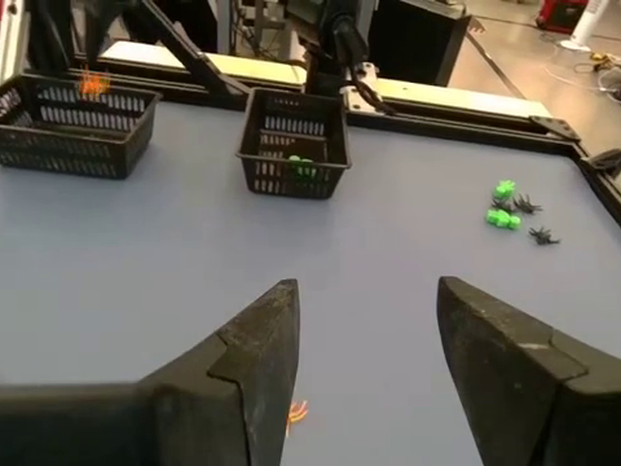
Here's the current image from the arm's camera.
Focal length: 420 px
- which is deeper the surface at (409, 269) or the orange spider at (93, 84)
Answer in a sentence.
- The orange spider at (93, 84) sits farther back.
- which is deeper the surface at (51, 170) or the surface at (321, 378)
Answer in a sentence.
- The surface at (51, 170) sits farther back.
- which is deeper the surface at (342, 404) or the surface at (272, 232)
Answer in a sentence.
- The surface at (272, 232) sits farther back.
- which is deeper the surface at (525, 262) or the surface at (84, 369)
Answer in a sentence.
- The surface at (525, 262) sits farther back.
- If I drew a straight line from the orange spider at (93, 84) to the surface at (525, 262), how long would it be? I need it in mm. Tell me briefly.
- Somewhere around 491 millimetres.
